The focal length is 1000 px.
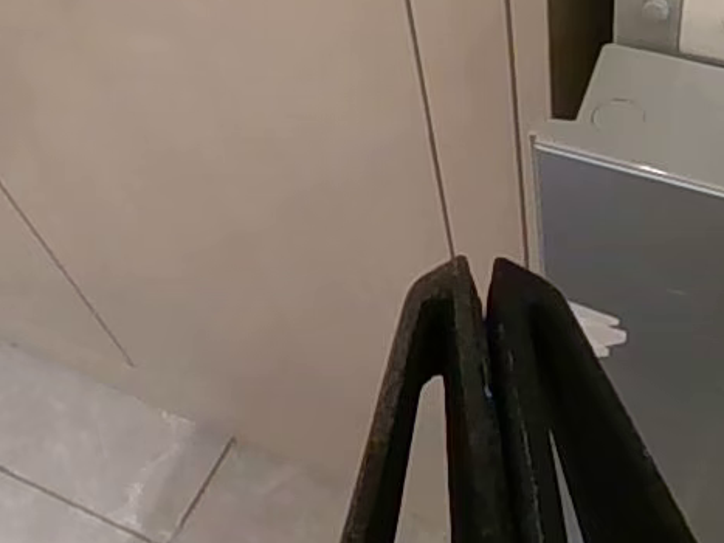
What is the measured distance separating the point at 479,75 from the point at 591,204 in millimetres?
136

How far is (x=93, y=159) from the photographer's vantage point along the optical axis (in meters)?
0.78

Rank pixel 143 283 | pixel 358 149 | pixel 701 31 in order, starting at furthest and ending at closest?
pixel 143 283, pixel 358 149, pixel 701 31

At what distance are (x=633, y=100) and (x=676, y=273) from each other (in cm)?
7.0

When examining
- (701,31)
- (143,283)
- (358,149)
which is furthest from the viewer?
(143,283)

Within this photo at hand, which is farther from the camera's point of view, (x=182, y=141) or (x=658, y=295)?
(x=182, y=141)

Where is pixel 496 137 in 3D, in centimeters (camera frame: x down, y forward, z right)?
(-6.9, 52.4, 7.0)

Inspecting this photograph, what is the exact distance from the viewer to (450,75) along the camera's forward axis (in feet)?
1.65

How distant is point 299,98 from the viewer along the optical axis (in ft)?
1.90

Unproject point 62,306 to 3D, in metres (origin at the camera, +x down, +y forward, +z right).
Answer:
(0.040, 1.133, -0.332)

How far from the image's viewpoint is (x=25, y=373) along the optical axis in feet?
4.46

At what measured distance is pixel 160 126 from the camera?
686mm

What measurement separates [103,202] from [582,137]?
0.56 meters

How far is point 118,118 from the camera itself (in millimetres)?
708

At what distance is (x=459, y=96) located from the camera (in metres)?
0.51

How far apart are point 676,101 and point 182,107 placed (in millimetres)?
367

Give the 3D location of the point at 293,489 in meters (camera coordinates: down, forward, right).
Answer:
(0.258, 1.183, -0.080)

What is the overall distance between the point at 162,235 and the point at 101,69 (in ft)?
0.65

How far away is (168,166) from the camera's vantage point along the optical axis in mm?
728

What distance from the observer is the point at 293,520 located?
116.2 cm

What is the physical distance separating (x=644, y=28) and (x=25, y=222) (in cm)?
71.8

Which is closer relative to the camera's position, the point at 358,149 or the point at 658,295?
the point at 658,295

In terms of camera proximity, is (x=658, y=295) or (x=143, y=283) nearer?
(x=658, y=295)
